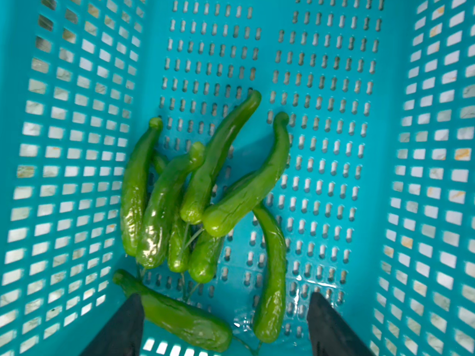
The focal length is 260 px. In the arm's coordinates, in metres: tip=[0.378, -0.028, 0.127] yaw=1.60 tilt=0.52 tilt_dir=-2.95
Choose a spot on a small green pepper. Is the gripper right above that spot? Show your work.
Small green pepper: at (222, 215)
Spot straight below the gripper: (230, 237)
Error right in the picture ≈ -0.003 m
Error up in the picture ≈ 0.022 m
Picture right, in the arm's axes = (cos(yaw), sin(yaw)) = (cos(1.60), sin(1.60)) = (-0.029, 1.000)
Picture up, in the arm's axes = (-sin(yaw), cos(yaw)) = (-1.000, -0.029)
Move = error right × picture right + error up × picture up = -0.003 × (-0.029, 1.000) + 0.022 × (-1.000, -0.029) = (-0.022, -0.004) m
Target = tip + move = (0.378, -0.028) + (-0.022, -0.004) = (0.356, -0.032) m
Distance to move = √((-0.022)² + (-0.004)²) = 0.022 m
Lined up (within 0.02 m)? 0.022 ≥ 0.02, so no
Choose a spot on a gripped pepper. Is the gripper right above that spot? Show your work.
Gripped pepper: at (161, 212)
Spot straight below the gripper: (230, 237)
Error right in the picture ≈ -0.045 m
Error up in the picture ≈ 0.022 m
Picture right, in the arm's axes = (cos(yaw), sin(yaw)) = (cos(1.60), sin(1.60)) = (-0.029, 1.000)
Picture up, in the arm's axes = (-sin(yaw), cos(yaw)) = (-1.000, -0.029)
Move = error right × picture right + error up × picture up = -0.045 × (-0.029, 1.000) + 0.022 × (-1.000, -0.029) = (-0.021, -0.046) m
Target = tip + move = (0.378, -0.028) + (-0.021, -0.046) = (0.357, -0.074) m
Distance to move = √((-0.021)² + (-0.046)²) = 0.051 m
Lined up (within 0.02 m)? 0.051 ≥ 0.02, so no
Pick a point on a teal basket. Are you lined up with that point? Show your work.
Teal basket: at (403, 38)
Spot straight below the gripper: (230, 237)
Error right in the picture ≈ 0.127 m
Error up in the picture ≈ 0.141 m
Picture right, in the arm's axes = (cos(yaw), sin(yaw)) = (cos(1.60), sin(1.60)) = (-0.029, 1.000)
Picture up, in the arm's axes = (-sin(yaw), cos(yaw)) = (-1.000, -0.029)
Move = error right × picture right + error up × picture up = 0.127 × (-0.029, 1.000) + 0.141 × (-1.000, -0.029) = (-0.145, 0.123) m
Target = tip + move = (0.378, -0.028) + (-0.145, 0.123) = (0.233, 0.095) m
Distance to move = √((-0.145)² + 0.123²) = 0.190 m
Lined up (within 0.02 m)? 0.190 ≥ 0.02, so no
